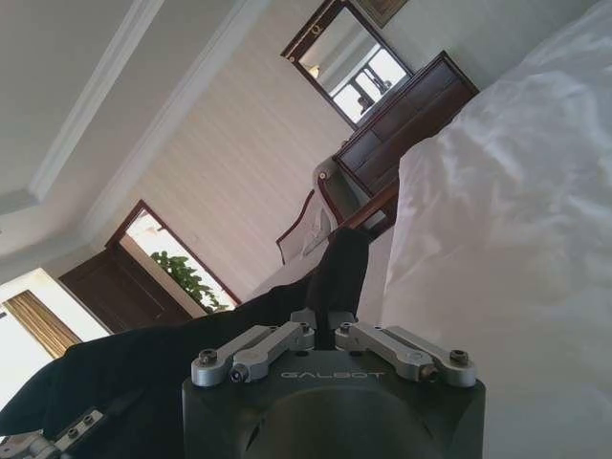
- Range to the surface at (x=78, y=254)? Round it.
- 4.40 m.
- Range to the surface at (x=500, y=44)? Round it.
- 3.00 m.
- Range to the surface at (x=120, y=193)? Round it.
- 4.27 m.
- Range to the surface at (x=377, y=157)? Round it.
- 3.06 m.
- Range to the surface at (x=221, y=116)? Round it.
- 3.76 m.
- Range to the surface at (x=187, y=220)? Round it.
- 4.25 m.
